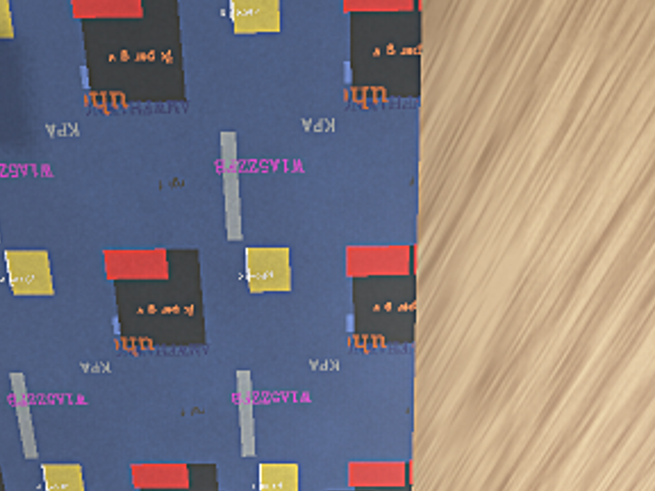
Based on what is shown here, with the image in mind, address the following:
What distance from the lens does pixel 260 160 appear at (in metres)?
0.199

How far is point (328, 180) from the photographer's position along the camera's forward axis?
0.656 feet

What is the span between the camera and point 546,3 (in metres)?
0.211

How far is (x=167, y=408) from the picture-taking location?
0.215m

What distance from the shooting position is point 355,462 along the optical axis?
218 mm

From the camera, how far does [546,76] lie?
0.215m

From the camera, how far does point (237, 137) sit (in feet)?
0.650
